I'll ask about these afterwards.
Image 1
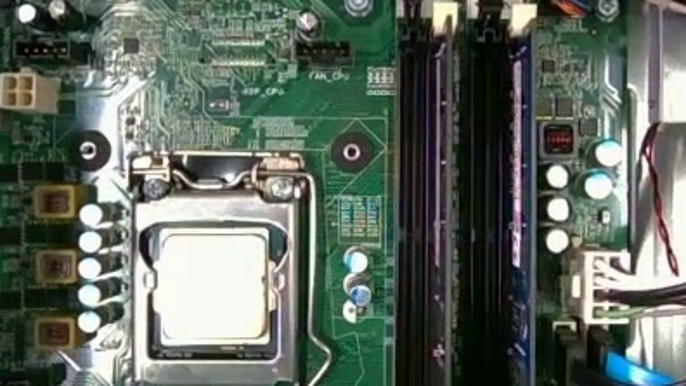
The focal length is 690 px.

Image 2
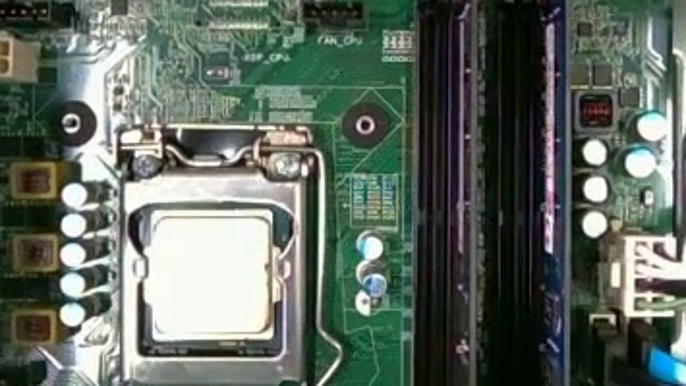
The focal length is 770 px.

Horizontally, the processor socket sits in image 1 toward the left.
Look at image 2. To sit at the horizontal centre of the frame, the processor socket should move right.
